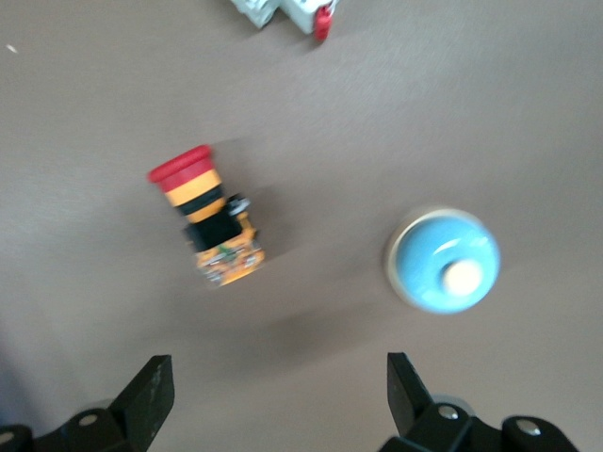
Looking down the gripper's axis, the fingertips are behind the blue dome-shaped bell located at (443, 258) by 4.1 cm.
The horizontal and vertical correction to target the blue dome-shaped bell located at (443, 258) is 8.9 cm right and 3.8 cm up.
